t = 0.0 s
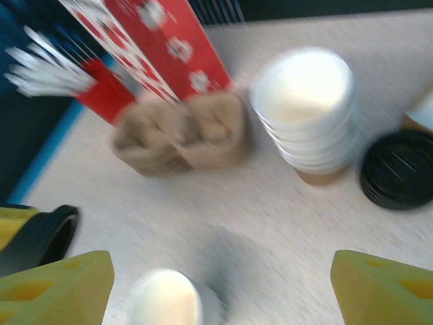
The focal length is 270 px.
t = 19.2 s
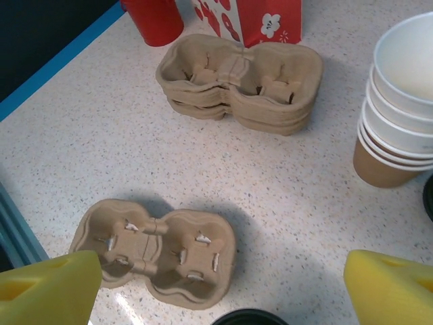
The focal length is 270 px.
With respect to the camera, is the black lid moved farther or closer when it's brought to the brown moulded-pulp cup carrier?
farther

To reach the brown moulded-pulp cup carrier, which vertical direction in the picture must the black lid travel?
up

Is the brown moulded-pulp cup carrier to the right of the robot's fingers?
yes

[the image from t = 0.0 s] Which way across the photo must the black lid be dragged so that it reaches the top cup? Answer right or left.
left

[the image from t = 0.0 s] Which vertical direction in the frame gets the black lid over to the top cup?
up

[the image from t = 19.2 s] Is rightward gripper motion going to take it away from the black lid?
no

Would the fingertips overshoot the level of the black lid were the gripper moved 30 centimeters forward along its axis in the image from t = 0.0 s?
yes

